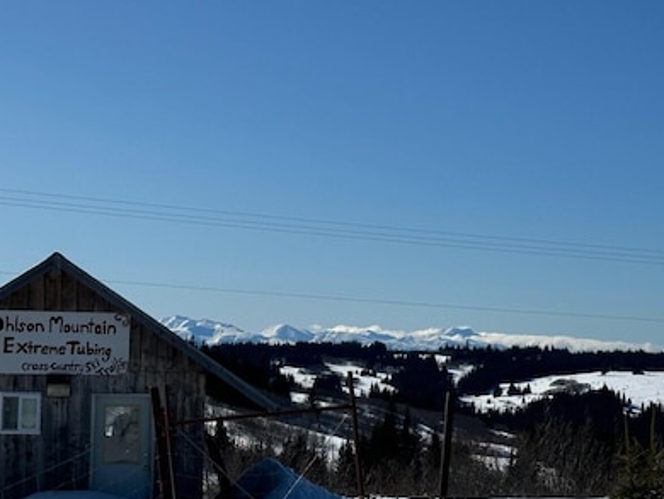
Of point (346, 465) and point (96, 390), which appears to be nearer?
point (96, 390)

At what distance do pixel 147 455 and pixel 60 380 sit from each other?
218 cm

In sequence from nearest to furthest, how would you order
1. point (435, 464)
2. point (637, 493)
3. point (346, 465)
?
point (637, 493) → point (346, 465) → point (435, 464)

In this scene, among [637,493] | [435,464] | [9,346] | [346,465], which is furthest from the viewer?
[435,464]

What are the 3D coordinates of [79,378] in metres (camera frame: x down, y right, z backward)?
(2.46, -4.81, -22.14)

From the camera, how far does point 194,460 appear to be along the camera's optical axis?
2270cm

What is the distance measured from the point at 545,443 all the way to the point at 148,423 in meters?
30.3

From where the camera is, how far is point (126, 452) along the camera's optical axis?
2241cm

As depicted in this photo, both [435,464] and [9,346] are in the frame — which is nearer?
[9,346]

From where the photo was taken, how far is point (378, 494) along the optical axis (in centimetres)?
3285

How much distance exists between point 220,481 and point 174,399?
6.60 feet

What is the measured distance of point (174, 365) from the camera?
897 inches

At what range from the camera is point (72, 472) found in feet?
72.1

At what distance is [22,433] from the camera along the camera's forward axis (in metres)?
21.8

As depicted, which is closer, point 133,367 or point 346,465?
point 133,367

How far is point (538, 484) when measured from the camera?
42749 mm

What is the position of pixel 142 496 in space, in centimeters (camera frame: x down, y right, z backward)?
(468, -360, -2215)

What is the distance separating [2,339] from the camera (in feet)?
71.5

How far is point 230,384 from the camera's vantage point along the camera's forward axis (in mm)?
22548

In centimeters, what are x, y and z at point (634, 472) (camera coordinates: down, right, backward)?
(315, 427, -1680)

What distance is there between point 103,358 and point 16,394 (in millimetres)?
1735

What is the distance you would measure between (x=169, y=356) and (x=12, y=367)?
299 centimetres

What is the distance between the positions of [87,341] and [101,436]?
1832 millimetres
